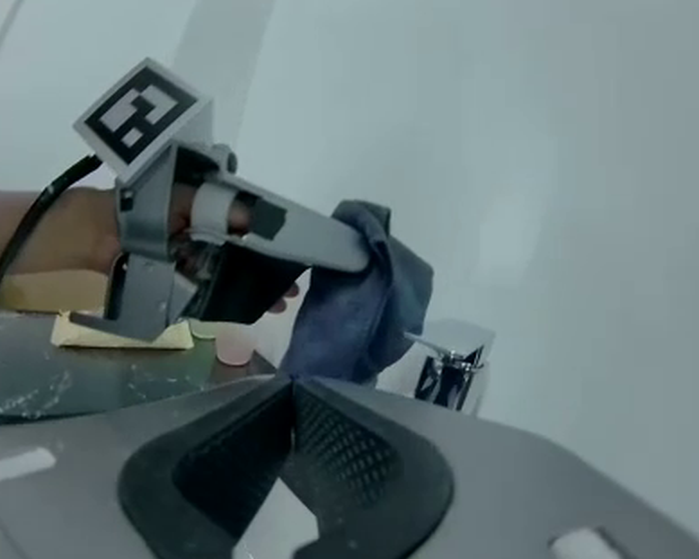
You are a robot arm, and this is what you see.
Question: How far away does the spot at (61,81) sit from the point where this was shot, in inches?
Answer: 13.7

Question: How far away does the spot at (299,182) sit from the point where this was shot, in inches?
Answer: 16.3

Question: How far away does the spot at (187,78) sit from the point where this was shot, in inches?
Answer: 15.9

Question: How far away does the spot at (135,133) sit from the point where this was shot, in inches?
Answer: 4.0

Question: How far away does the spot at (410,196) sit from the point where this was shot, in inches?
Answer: 12.0

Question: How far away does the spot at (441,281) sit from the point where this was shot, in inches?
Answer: 11.1

